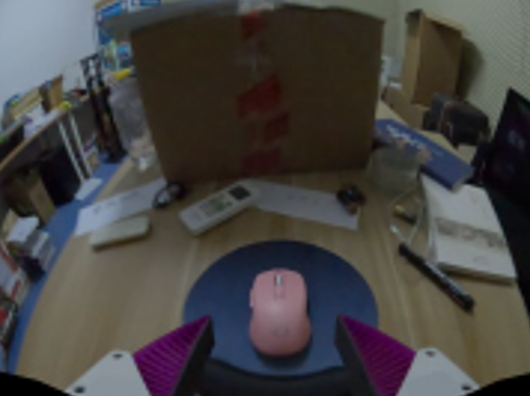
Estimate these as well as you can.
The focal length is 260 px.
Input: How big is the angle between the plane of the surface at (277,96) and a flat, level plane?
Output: About 89°.
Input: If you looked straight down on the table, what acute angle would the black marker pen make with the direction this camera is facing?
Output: About 32°.
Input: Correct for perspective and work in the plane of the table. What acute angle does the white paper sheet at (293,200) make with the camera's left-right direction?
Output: About 21°.
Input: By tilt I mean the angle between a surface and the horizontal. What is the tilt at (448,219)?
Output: About 2°.
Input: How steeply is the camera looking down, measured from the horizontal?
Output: About 37°.
